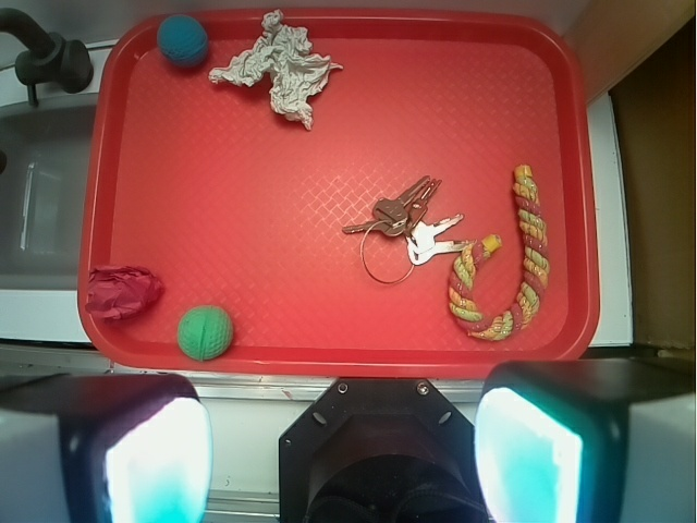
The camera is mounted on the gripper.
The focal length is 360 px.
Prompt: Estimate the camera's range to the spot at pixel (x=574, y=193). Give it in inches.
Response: 11.6 in from the camera.

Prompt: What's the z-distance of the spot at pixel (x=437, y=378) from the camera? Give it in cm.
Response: Its depth is about 28.1 cm.

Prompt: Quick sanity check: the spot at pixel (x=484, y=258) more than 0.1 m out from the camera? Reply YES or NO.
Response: YES

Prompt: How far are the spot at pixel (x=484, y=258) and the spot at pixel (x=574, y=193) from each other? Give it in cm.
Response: My estimate is 9.9 cm.

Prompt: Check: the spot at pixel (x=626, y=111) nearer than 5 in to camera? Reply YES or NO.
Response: NO

